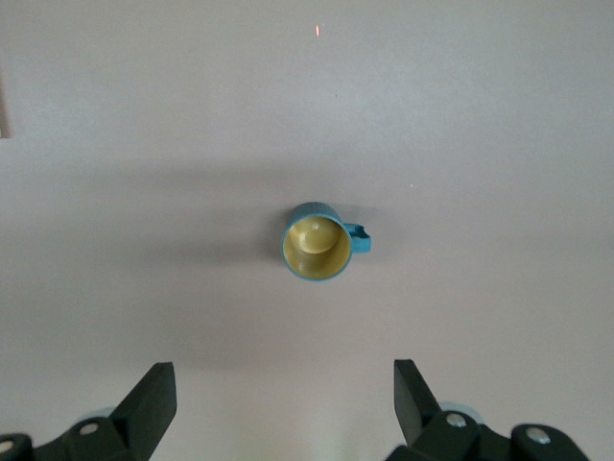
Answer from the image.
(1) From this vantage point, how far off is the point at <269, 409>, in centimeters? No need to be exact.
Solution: 60
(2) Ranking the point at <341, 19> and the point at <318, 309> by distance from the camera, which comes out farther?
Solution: point at <318, 309>
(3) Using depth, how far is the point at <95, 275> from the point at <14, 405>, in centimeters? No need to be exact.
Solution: 28
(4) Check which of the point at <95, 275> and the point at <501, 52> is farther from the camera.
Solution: point at <95, 275>
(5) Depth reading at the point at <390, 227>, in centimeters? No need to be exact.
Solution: 52
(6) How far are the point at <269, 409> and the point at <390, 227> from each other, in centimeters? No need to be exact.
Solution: 35
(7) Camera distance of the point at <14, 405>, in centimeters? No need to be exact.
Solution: 60
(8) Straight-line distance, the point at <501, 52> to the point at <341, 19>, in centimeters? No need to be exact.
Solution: 20
